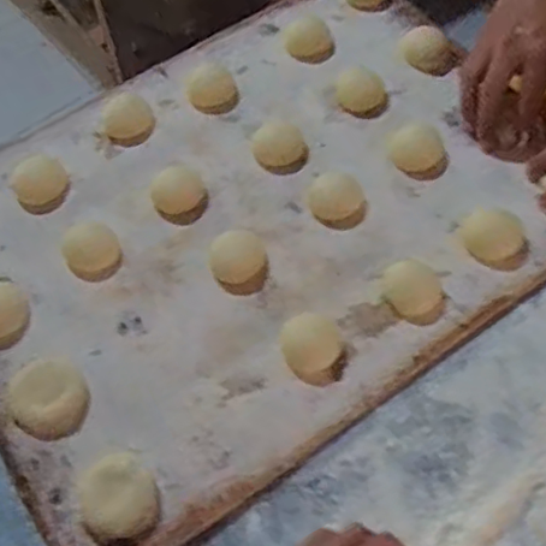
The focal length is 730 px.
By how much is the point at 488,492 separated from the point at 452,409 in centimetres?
6.4

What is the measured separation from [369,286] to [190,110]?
0.26 m

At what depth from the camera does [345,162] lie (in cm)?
67.4

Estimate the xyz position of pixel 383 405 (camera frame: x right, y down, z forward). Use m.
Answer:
(0.084, 0.101, 0.570)

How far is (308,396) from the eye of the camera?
0.57 meters

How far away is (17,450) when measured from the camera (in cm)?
56.5

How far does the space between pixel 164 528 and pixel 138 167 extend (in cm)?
32.4

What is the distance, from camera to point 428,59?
2.384ft

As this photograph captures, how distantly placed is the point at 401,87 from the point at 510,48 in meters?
0.12

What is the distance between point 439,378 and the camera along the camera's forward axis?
580mm

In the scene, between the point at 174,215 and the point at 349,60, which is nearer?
the point at 174,215

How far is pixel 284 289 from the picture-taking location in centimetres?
61.5

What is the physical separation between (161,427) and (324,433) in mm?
122

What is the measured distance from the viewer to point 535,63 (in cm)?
64.7

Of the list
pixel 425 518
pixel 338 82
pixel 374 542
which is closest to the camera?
pixel 374 542

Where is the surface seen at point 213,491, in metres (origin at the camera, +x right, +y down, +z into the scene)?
(-0.043, 0.158, 0.545)

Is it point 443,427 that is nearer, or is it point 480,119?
point 443,427

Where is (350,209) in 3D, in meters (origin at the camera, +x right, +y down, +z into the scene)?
(0.069, -0.056, 0.647)

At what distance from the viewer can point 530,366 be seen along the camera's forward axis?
58.2 centimetres

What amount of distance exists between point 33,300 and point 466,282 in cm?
36.5

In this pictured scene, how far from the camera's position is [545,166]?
638 mm

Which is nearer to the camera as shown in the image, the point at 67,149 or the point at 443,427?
the point at 443,427

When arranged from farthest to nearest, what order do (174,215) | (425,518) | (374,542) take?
(174,215), (425,518), (374,542)
